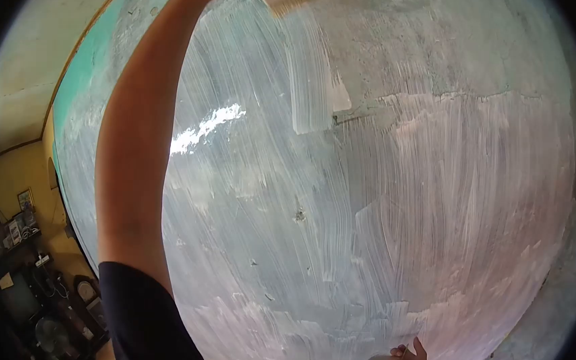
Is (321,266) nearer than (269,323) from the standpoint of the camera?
Yes

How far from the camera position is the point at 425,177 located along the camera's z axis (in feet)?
1.051

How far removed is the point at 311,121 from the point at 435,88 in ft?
0.784

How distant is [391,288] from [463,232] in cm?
21.6

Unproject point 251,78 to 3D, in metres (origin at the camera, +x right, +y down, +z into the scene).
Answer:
(-0.067, -0.190, 0.350)

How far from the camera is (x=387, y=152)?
32.9 cm

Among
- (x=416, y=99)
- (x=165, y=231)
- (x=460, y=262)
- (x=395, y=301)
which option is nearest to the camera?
(x=416, y=99)

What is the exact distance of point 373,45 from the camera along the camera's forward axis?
10.87 inches

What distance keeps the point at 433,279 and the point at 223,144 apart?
0.583 m

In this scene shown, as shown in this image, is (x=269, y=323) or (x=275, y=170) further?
(x=269, y=323)

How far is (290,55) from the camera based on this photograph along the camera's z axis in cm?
31.9

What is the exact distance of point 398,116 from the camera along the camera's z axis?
30.5 centimetres

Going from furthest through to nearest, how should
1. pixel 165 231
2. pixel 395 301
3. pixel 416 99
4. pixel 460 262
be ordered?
1. pixel 165 231
2. pixel 395 301
3. pixel 460 262
4. pixel 416 99

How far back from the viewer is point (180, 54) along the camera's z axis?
0.172 metres

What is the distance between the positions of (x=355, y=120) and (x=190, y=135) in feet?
1.140

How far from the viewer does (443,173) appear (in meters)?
0.308

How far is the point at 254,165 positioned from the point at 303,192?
10.9 centimetres

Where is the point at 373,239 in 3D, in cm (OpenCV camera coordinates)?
(17.3, 12.0, 38.4)

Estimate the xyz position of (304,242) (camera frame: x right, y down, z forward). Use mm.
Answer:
(35, 132, 426)

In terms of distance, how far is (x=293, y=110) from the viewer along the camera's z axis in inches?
13.78

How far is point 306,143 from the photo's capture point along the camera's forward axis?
36.4 cm

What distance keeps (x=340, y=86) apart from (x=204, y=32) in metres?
0.313

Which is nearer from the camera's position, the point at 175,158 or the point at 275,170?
the point at 275,170
